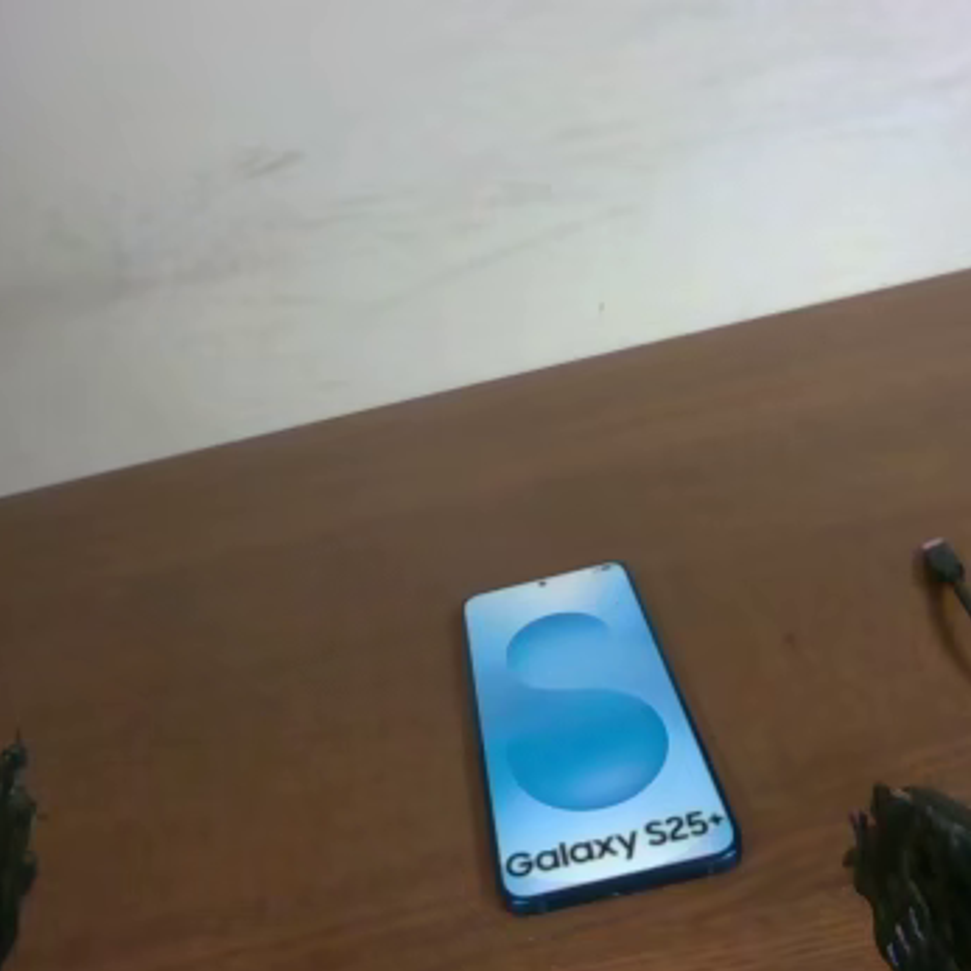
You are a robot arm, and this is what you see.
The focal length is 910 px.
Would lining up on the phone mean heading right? yes
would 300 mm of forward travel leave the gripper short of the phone no
